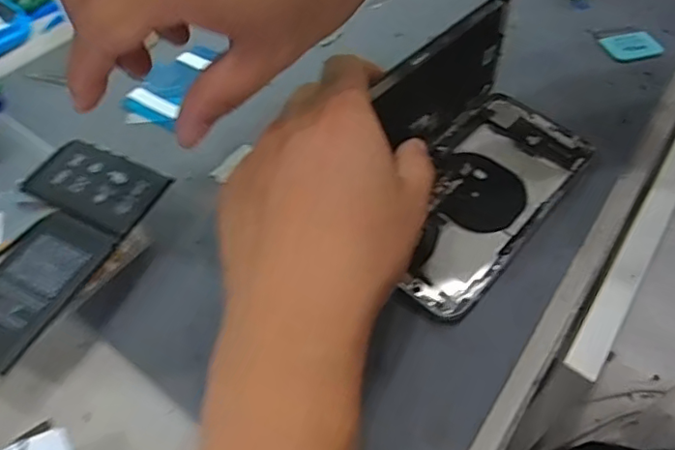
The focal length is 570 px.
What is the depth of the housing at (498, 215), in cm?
32.0
